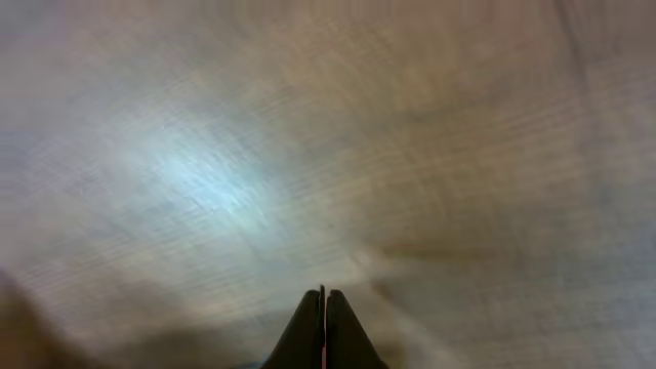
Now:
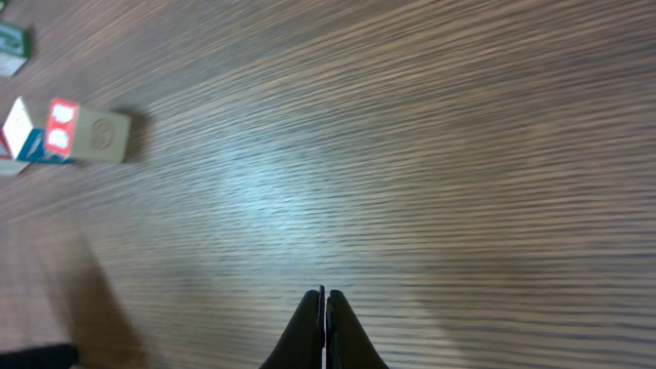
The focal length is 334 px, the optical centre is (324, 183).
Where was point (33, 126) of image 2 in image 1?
out of view
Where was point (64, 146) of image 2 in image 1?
out of view
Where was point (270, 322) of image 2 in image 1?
[103, 281]
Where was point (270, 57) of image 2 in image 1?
[31, 28]
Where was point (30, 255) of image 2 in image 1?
out of view
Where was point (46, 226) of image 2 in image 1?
out of view
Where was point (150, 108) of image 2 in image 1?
out of view
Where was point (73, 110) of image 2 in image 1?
out of view
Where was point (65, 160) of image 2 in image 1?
out of view
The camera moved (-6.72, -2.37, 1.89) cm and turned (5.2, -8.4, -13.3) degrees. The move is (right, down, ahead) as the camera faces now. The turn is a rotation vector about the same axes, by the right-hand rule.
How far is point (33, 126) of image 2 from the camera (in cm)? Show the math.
Match in image 1: out of view, so can't triangulate
Depth by eye: about 20.4 cm
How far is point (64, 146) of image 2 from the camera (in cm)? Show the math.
Match in image 1: out of view, so can't triangulate
Depth by eye: about 18.3 cm
